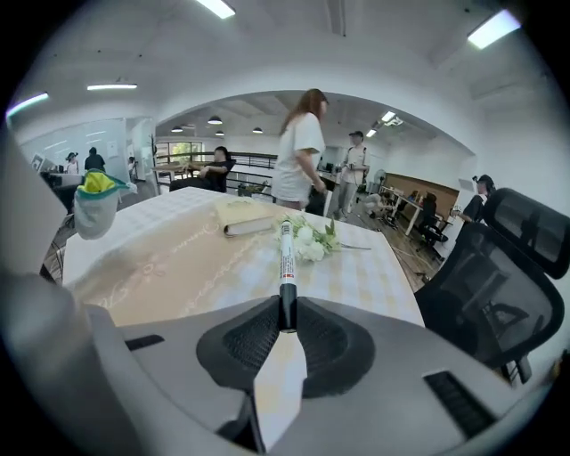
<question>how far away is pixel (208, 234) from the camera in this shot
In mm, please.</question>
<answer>Estimated at 354 mm.</answer>
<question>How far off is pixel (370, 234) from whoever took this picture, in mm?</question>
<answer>489 mm from the camera.</answer>
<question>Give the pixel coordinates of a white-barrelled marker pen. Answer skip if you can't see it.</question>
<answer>(286, 254)</answer>
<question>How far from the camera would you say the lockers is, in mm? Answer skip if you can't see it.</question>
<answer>skip</answer>
